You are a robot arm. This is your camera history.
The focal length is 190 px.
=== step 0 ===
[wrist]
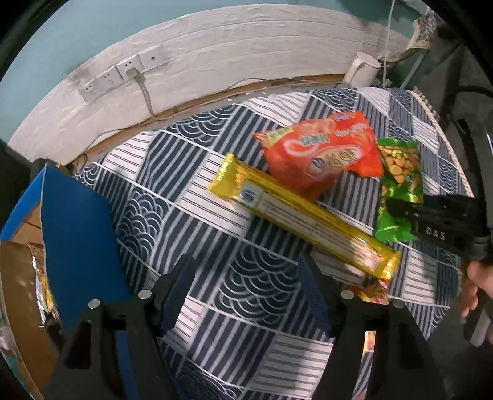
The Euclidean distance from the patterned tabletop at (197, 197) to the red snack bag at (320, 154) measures fourteen centimetres.
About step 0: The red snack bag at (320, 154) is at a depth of nineteen centimetres.
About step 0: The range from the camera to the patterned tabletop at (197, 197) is nineteen centimetres.
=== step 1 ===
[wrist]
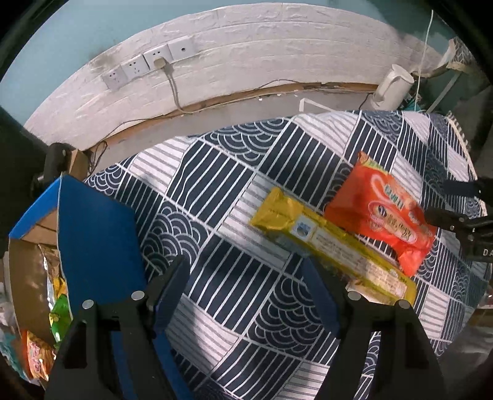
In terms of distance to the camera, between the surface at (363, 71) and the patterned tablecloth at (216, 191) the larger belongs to the surface at (363, 71).
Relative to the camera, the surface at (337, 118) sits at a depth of twenty centimetres.
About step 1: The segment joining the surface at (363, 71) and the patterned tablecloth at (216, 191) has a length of ninety-two centimetres.
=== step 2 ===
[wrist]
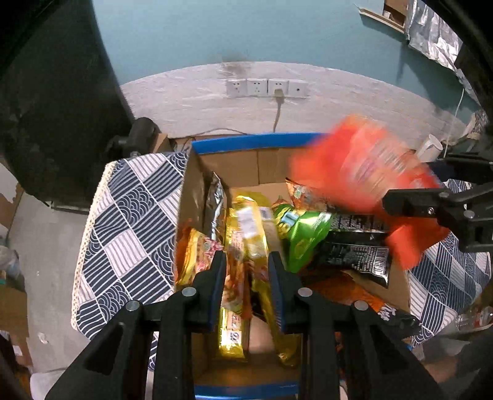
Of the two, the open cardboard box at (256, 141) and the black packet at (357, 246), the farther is the open cardboard box.
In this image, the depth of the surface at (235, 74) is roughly sixty-two centimetres.
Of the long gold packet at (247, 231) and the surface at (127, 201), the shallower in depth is the long gold packet at (247, 231).
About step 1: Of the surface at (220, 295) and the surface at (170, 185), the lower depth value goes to the surface at (220, 295).
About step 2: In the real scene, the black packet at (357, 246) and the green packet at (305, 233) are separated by six centimetres, point to point.
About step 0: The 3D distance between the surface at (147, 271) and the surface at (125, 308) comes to twelve centimetres.
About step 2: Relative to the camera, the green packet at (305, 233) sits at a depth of twenty centimetres.
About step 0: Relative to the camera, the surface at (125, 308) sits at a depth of six centimetres.
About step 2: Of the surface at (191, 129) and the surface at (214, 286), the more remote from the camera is the surface at (191, 129).
